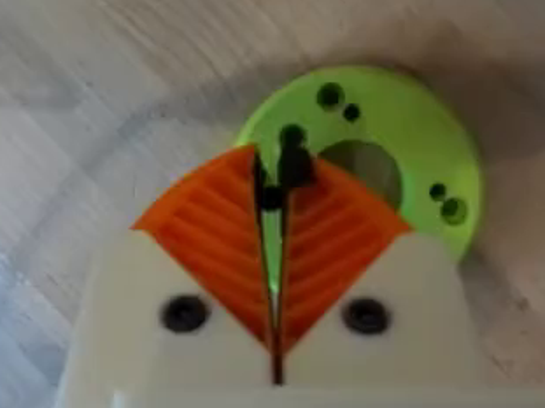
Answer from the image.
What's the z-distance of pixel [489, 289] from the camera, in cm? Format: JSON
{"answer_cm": 24.7}
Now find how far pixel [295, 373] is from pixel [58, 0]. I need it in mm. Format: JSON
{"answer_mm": 165}
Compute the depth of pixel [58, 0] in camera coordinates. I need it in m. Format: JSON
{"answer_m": 0.232}
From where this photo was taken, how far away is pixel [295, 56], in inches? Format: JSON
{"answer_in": 9.2}
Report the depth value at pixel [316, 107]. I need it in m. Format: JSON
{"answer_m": 0.219}
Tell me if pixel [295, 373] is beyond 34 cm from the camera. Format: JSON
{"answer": false}
